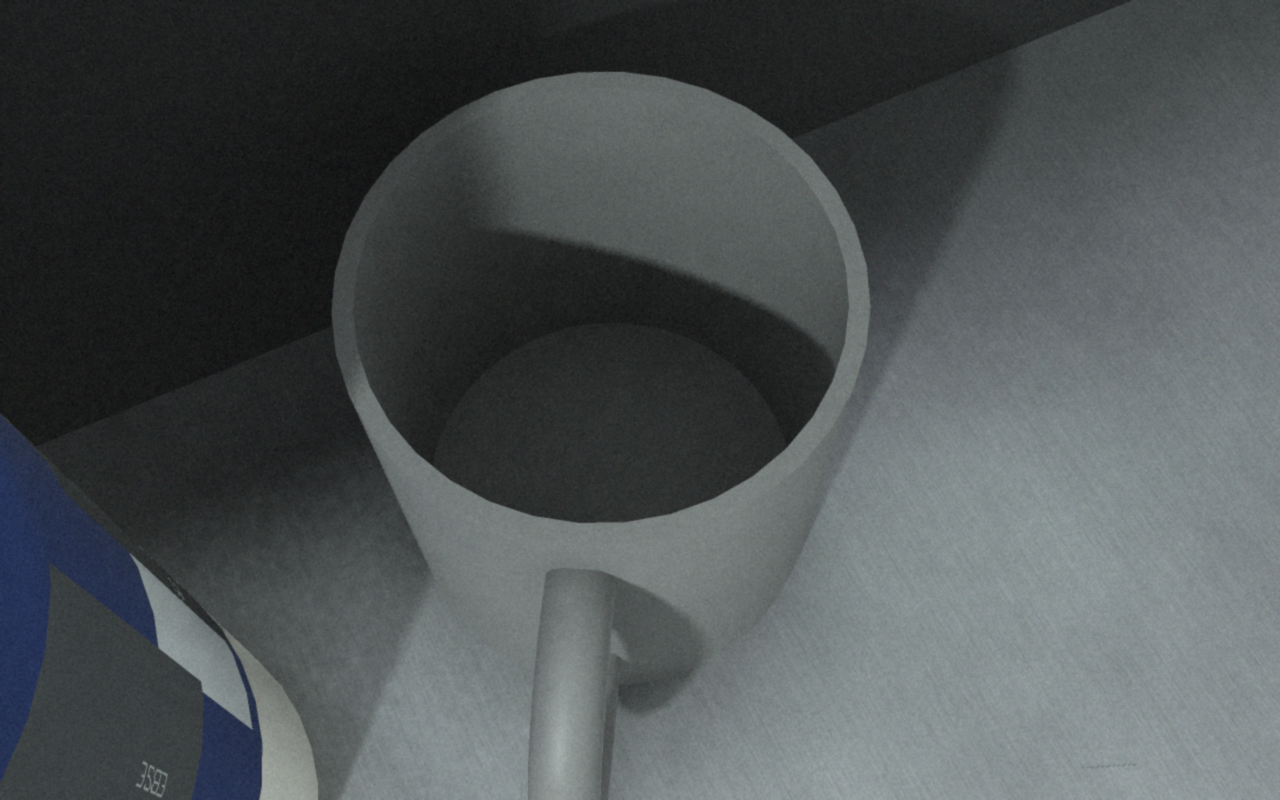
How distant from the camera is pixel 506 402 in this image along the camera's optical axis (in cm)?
27.2

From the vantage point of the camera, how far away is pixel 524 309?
26.5 cm

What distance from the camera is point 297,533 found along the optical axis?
26.5 centimetres

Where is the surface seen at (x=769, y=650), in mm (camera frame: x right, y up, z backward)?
(24, -47, -255)

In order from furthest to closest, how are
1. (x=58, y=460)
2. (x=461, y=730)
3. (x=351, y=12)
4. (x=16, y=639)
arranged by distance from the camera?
1. (x=58, y=460)
2. (x=461, y=730)
3. (x=351, y=12)
4. (x=16, y=639)

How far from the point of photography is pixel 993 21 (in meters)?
0.299

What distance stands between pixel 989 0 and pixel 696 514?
0.162m

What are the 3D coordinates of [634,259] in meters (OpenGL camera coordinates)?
(-0.001, 0.026, -0.255)

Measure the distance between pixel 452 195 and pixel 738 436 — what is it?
81 millimetres

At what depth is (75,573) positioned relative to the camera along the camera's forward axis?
0.466 feet

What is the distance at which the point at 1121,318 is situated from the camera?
11.19 inches

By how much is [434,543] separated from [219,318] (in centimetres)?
8.1

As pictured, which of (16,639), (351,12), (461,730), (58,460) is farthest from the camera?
(58,460)

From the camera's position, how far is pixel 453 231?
0.227 m

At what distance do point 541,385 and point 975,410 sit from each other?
8.7cm

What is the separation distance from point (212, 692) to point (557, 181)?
99mm

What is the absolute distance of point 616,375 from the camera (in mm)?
274

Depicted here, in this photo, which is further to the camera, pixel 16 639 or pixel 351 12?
pixel 351 12

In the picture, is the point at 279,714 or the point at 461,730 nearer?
the point at 279,714

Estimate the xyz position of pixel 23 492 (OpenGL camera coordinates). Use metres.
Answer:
(-0.060, -0.009, -0.134)

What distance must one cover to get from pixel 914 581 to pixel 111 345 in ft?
0.514

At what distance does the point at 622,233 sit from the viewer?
0.248 metres
